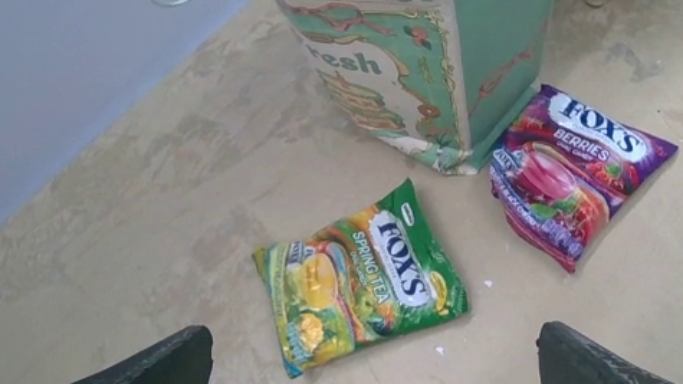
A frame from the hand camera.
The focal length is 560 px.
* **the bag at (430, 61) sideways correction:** right: 2.9cm
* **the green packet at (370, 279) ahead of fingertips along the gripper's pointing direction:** 21.5cm
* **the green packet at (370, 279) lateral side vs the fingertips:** left
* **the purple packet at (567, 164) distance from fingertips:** 37.6cm
